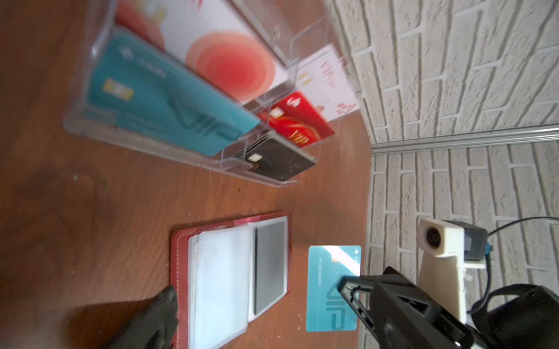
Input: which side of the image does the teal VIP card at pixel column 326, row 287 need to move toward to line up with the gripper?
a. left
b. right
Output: a
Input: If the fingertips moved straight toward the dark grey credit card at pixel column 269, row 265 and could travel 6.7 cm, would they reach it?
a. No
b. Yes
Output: a
